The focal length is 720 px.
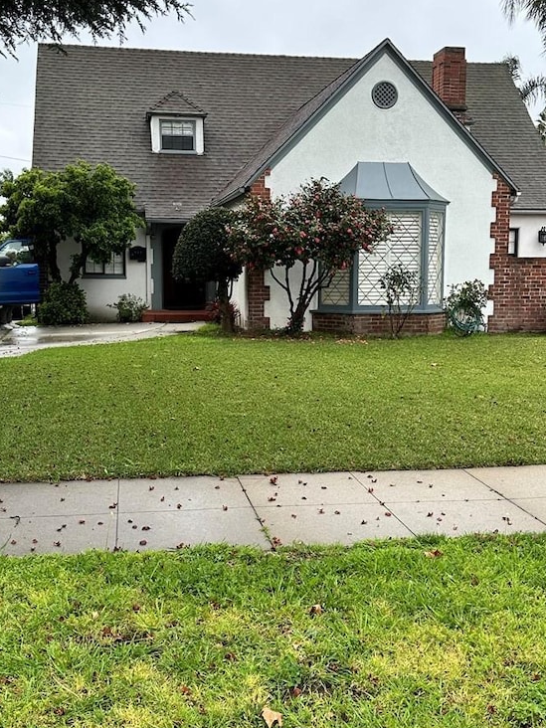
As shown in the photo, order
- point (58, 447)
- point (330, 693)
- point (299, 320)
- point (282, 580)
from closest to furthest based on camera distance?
1. point (330, 693)
2. point (282, 580)
3. point (58, 447)
4. point (299, 320)

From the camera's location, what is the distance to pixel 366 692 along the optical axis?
2785 millimetres

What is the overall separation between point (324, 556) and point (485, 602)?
3.09 feet

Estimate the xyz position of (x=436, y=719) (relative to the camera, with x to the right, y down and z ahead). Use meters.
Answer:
(0.59, 1.29, 2.61)

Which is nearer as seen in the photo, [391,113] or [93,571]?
[93,571]

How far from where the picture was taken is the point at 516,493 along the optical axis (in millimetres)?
5245

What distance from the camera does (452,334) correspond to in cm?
1474

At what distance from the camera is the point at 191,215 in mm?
18215

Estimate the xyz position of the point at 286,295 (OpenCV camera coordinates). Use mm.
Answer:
(286, -1403, 14692)

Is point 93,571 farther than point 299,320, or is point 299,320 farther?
point 299,320

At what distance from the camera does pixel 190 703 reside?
8.82ft

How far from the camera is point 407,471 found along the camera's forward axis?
5.75 meters

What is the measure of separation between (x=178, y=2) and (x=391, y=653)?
553 centimetres

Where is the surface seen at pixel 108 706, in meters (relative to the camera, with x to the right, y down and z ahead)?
(-0.61, 1.27, 2.68)

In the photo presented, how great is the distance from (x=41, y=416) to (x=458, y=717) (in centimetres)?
548

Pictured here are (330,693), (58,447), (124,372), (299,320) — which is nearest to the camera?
(330,693)

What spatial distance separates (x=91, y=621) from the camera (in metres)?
3.28

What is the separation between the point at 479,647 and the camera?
121 inches

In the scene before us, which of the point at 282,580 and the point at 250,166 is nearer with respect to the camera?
the point at 282,580

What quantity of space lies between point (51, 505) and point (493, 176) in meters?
13.0

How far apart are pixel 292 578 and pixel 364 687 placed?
0.97 meters

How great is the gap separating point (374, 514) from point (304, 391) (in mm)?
3698

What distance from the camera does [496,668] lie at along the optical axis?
2919mm
